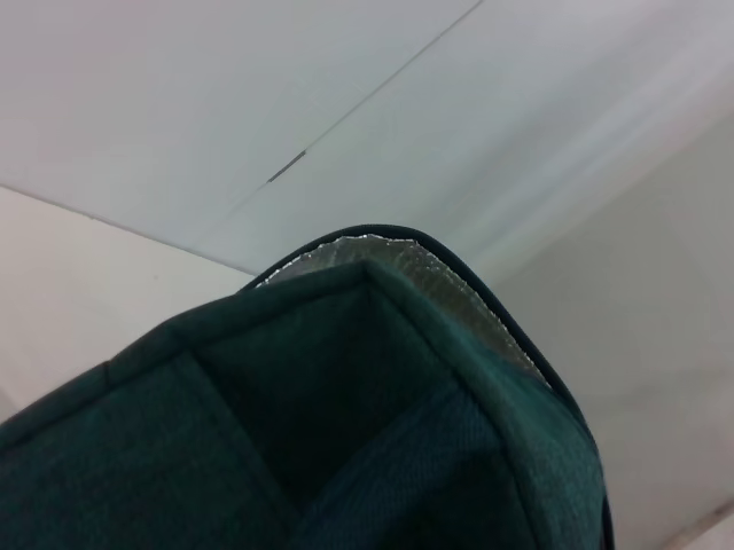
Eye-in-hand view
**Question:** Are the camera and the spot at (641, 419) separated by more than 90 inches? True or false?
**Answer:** false

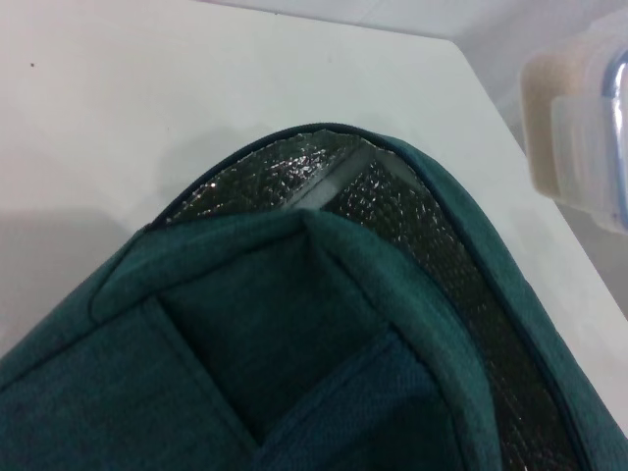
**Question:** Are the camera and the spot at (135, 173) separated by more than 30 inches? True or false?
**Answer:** false

